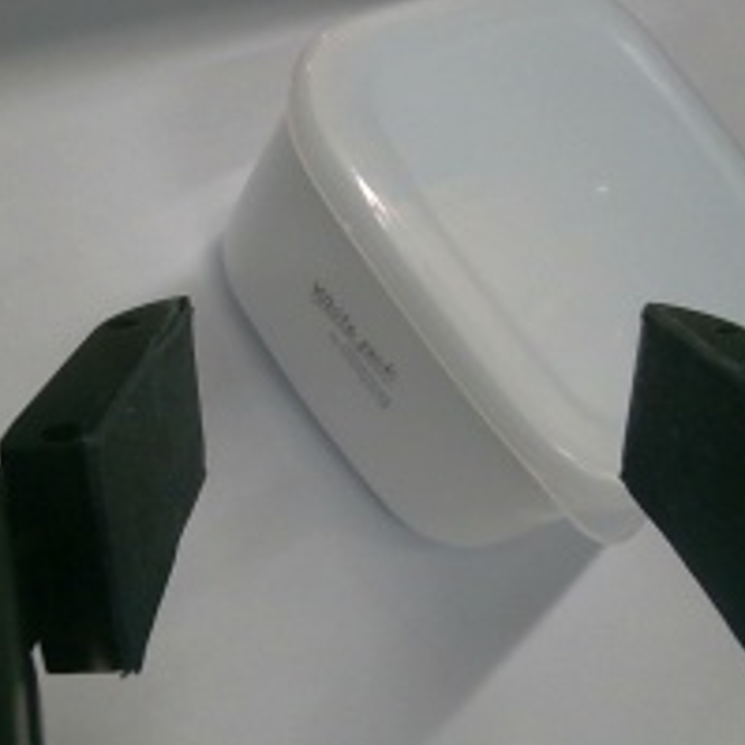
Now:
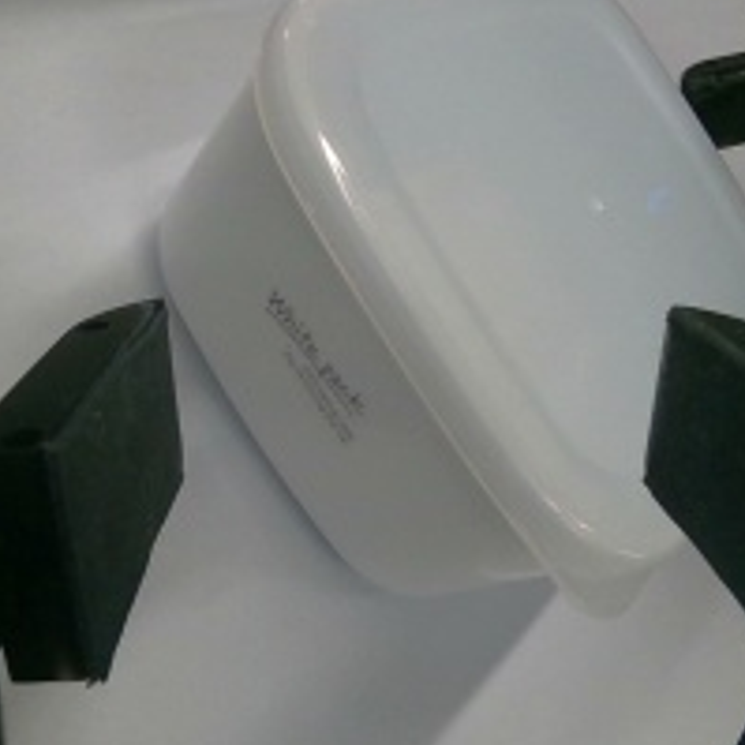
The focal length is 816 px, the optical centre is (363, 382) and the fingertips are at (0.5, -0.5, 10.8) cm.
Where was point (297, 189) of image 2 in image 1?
[329, 200]
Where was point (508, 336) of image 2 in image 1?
[519, 309]
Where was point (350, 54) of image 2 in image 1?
[369, 84]
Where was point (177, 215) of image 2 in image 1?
[237, 224]
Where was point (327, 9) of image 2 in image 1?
[349, 43]
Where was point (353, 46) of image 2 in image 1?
[372, 77]
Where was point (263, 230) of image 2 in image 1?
[306, 235]
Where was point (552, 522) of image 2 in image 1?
[569, 469]
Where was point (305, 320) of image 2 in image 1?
[343, 305]
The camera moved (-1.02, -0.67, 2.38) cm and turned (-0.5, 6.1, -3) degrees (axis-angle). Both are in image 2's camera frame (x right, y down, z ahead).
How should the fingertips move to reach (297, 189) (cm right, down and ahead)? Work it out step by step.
In image 1: (329, 200)
Lens distortion: small
Corrected for the turn = (329, 200) rotated by (0.5, -6.1, 3) degrees = (251, 187)
Shift in x = 251 - 297 = -46 px
Pixels from centre = 251 - 363 = -112 px
Depth = (focal length * move right - pixels from centre * move ahead) / shift = (816 * (-1.02) - (-112) * 2.38) / (-46) = (-832.32 - (-266.56)) / (-46) = -565.76 / (-46) = 12.3 cm
Right of the camera = (x - centre x) * depth / focal length = (297 - 363) * 12.3 / 816 = -1.0 cm
Down from the camera = (y - centre y) * depth / focal length = (189 - 382) * 12.3 / 816 = -2.9 cm
Offset = (right, down, depth) - fingertips = (-1.0, -2.9, 12.3) - (0.5, -0.5, 10.8) = (-1.5, -2.4, 1.5) cm
Between the fingers? no
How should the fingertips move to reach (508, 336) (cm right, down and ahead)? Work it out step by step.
In image 1: (519, 309)
Lens distortion: small
Corrected for the turn = (519, 309) rotated by (0.5, -6.1, 3) degrees = (434, 309)
Shift in x = 434 - 508 = -74 px
Pixels from centre = 434 - 363 = 71 px
Depth = (focal length * move right - pixels from centre * move ahead) / shift = (816 * (-1.02) - 71 * 2.38) / (-74) = (-832.32 - 168.98) / (-74) = -1001.3 / (-74) = 13.5 cm
Right of the camera = (x - centre x) * depth / focal length = (508 - 363) * 13.5 / 816 = 2.4 cm
Down from the camera = (y - centre y) * depth / focal length = (336 - 382) * 13.5 / 816 = -0.8 cm
Offset = (right, down, depth) - fingertips = (2.4, -0.8, 13.5) - (0.5, -0.5, 10.8) = (1.9, -0.3, 2.7) cm
Between the fingers? no
